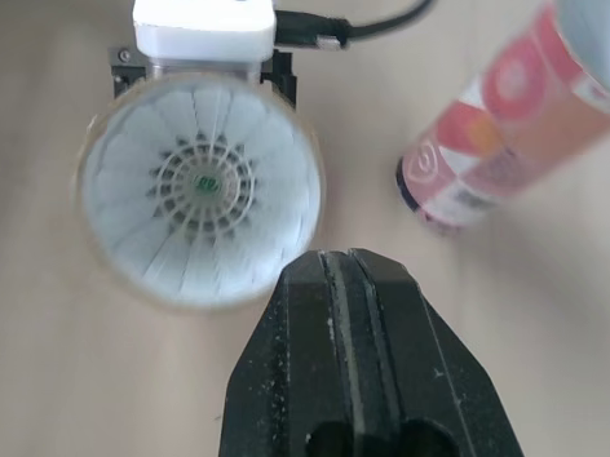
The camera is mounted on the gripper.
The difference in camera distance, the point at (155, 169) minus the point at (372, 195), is -17 cm.
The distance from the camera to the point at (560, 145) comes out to 24 cm.
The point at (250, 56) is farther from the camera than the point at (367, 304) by 9 cm.
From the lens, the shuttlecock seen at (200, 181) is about 17 cm away.
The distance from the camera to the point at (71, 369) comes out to 24 cm.
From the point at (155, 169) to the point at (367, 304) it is 11 cm.
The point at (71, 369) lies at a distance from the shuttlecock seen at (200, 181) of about 13 cm.
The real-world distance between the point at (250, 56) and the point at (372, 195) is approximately 19 cm.
